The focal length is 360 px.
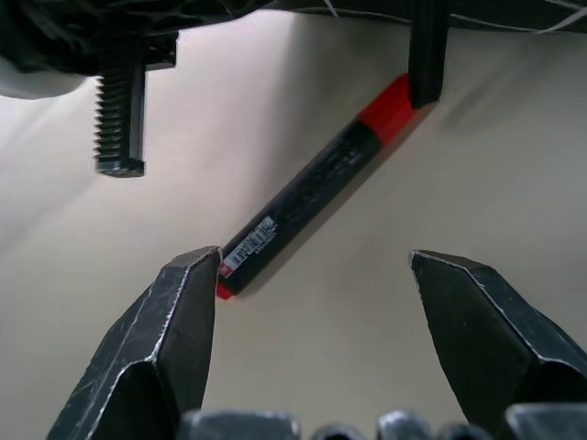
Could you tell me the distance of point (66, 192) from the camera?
193 millimetres

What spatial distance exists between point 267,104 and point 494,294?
13.0 centimetres

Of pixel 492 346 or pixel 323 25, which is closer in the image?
pixel 492 346

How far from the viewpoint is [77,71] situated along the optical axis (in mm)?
118

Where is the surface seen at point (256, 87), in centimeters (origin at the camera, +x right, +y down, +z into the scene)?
(-1.5, -6.3, 17.1)

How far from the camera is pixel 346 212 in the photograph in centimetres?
14.8

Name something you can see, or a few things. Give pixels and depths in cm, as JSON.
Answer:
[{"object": "marker", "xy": [321, 183], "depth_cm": 15.0}]

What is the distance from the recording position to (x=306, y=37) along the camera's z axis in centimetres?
17.1

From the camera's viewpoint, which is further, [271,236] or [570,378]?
[271,236]

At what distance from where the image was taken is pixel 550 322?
65 millimetres

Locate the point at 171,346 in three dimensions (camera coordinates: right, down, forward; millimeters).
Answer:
(-20, 22, 62)

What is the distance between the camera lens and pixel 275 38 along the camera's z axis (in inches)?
6.87

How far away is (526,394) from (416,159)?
10.0cm

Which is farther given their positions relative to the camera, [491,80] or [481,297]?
[491,80]

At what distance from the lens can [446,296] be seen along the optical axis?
0.278ft

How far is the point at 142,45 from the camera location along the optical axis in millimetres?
115

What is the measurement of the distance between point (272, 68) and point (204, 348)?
0.14 m

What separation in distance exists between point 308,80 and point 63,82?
0.10 meters
